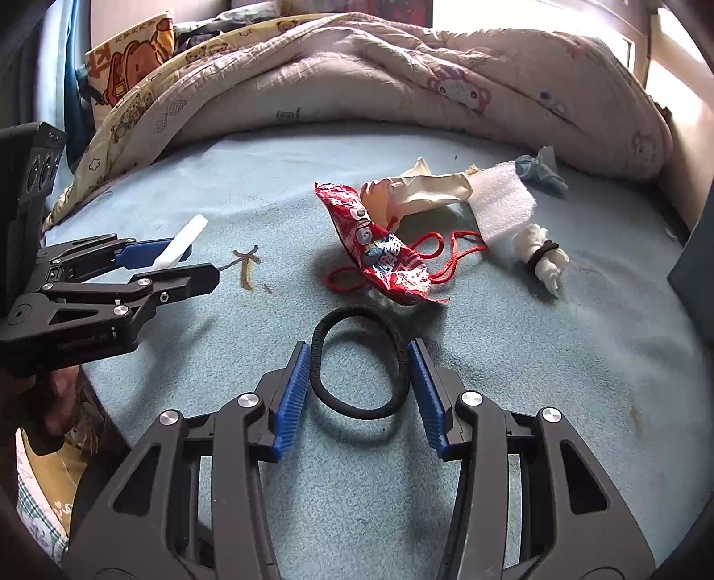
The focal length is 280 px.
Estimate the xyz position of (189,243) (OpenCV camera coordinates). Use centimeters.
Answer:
(-10.2, -2.3, 14.3)

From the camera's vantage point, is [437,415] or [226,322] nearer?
[437,415]

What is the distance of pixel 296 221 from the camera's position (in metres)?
0.216

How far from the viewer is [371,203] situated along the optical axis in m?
0.183

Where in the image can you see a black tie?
(541,252)

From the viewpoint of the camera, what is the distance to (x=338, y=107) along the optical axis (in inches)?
15.24

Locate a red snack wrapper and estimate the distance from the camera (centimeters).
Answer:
[379, 254], 14.4 centimeters

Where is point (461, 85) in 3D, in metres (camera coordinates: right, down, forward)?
(0.160, -0.306, 0.326)

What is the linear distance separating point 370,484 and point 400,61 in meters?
0.516

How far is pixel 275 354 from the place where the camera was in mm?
136

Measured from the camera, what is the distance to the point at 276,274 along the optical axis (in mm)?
176

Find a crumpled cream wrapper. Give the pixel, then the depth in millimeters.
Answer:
(429, 188), 191 millimeters

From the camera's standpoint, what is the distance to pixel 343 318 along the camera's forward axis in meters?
0.141

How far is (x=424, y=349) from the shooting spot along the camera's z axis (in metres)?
0.107

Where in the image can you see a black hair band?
(357, 413)

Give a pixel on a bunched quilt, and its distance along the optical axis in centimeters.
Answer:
(357, 76), 34.6 centimeters

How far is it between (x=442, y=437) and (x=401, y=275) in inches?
3.57

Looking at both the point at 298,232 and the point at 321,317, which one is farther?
the point at 298,232

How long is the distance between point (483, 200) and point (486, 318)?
0.334 feet

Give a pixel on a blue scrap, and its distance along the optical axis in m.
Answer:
(542, 170), 0.256 m

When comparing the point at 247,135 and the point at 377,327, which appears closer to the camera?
the point at 377,327

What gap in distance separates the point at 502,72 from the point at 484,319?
0.403m

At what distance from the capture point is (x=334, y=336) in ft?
0.471
